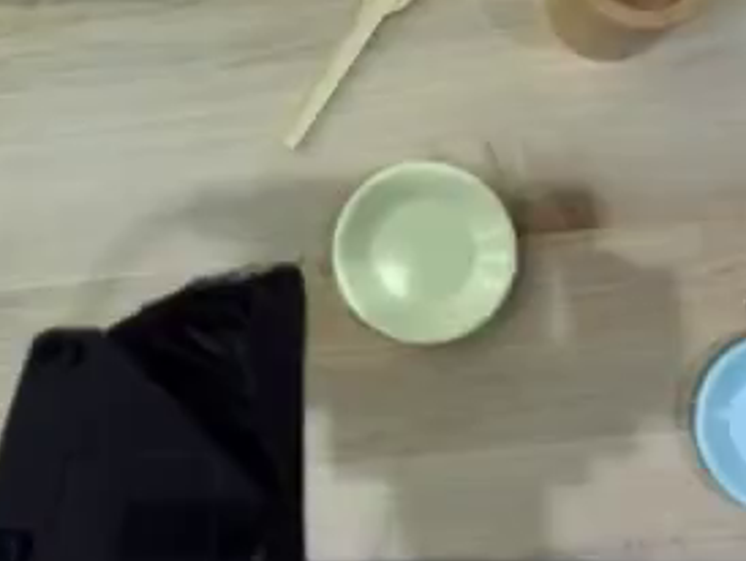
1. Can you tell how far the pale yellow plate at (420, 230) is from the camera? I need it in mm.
around 439 millimetres
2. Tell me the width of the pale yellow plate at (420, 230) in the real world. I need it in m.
around 0.079 metres
